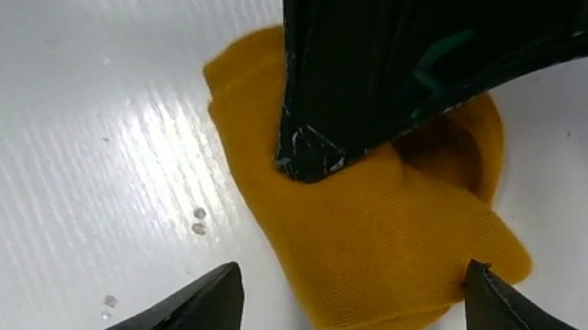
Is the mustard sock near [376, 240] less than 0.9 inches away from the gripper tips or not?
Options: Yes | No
Yes
